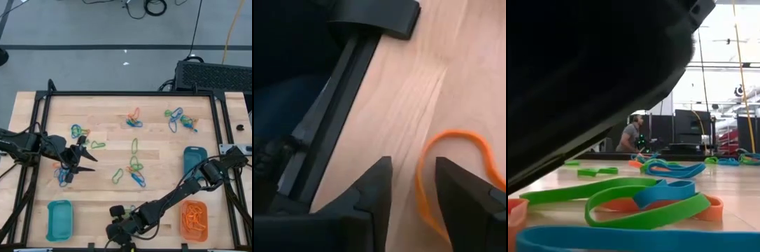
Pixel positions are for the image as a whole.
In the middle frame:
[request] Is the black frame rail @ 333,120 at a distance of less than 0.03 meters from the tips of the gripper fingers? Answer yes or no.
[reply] no
